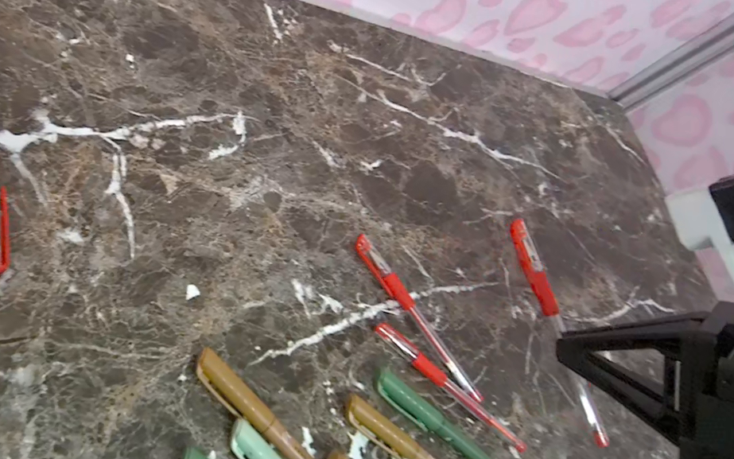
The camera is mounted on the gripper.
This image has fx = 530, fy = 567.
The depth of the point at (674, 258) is 80.6cm.
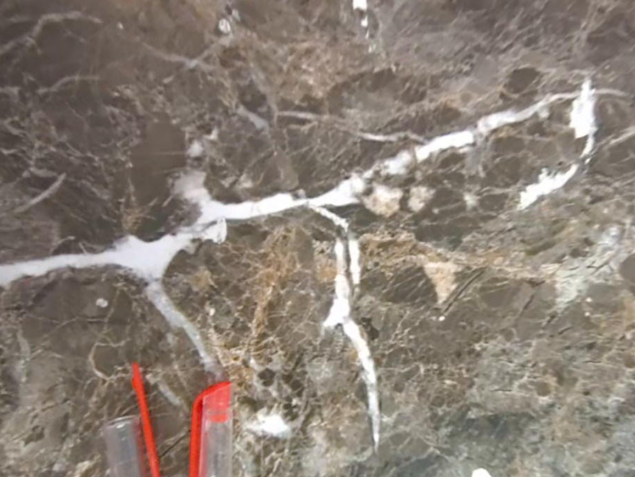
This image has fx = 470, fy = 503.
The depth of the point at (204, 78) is 17.5cm.
